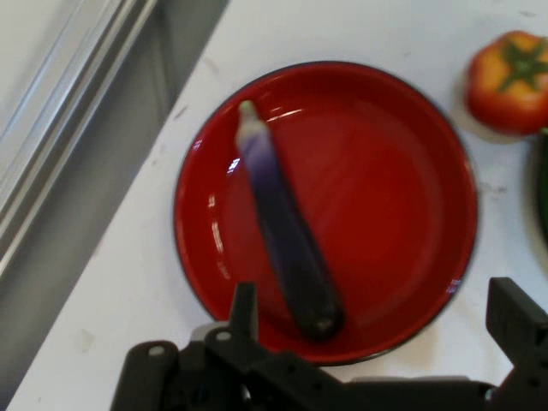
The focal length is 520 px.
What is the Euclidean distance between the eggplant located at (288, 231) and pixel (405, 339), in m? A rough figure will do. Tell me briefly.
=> A string stretched from the eggplant located at (288, 231) to pixel (405, 339) would measure 0.12 m.
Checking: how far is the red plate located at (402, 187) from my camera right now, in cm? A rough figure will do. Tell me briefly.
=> The distance between the lens and the red plate located at (402, 187) is 42 cm.
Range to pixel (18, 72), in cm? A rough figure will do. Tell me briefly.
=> The camera sees pixel (18, 72) at a depth of 54 cm.
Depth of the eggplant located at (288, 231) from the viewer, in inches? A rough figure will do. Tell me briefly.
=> Relative to the camera, the eggplant located at (288, 231) sits at a depth of 16 in.
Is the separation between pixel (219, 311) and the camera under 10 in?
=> No
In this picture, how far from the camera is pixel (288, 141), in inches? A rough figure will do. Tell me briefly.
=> Pixel (288, 141) lies at roughly 18 in from the camera.
